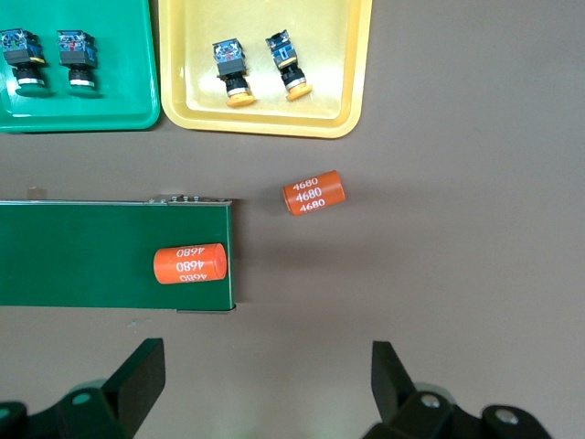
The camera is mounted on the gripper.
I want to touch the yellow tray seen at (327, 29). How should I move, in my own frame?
Right: 5.7 cm, up: 27.7 cm, forward: 33.7 cm
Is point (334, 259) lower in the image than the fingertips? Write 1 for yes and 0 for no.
0
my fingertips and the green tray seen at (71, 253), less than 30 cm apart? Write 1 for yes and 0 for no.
0
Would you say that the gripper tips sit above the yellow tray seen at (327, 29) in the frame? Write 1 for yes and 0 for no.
0
